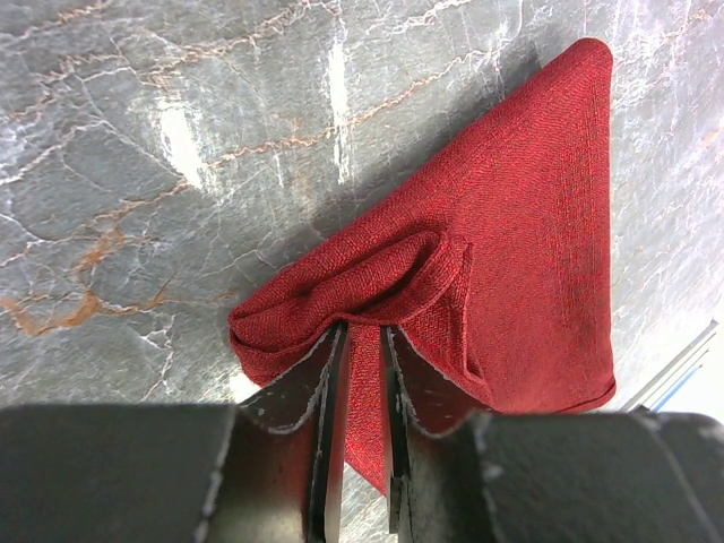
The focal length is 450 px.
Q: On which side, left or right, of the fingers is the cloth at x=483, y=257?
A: right
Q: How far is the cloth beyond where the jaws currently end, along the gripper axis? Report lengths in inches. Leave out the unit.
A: 1.7
